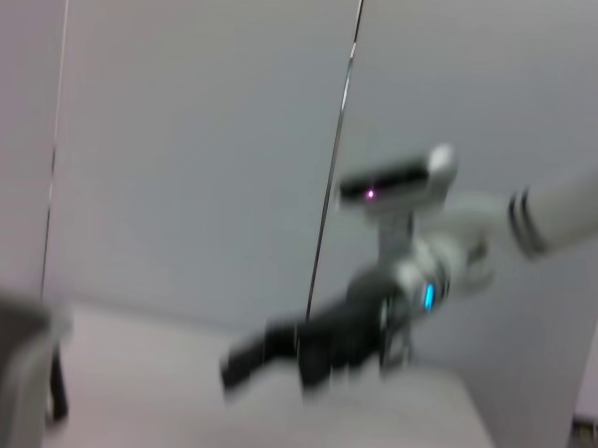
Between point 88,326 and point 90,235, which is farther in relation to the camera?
point 90,235

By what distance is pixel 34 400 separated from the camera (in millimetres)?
264

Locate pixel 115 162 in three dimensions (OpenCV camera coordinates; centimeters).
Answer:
(-26.4, -8.8, 87.4)

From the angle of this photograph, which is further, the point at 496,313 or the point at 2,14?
the point at 496,313

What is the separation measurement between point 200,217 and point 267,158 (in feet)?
0.430

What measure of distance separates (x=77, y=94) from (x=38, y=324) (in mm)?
675

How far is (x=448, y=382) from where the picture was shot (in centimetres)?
76.5

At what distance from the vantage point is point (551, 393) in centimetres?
88.0

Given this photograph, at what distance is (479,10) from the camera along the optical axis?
0.809 m

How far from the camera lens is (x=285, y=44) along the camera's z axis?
0.836 m

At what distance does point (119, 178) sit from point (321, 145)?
29.6 cm

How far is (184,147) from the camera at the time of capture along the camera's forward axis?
867 millimetres

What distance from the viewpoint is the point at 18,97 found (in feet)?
2.429

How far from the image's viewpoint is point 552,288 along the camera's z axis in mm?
853

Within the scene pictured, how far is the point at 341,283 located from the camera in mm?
898

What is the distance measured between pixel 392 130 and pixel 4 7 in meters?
0.498

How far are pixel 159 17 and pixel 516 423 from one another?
2.512 feet

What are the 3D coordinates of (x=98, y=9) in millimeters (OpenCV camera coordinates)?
(-273, -292, 833)

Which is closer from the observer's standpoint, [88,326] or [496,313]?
[88,326]

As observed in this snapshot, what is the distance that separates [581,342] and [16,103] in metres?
0.811

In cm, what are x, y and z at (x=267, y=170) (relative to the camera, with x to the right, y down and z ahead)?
(-4.5, -7.7, 87.0)
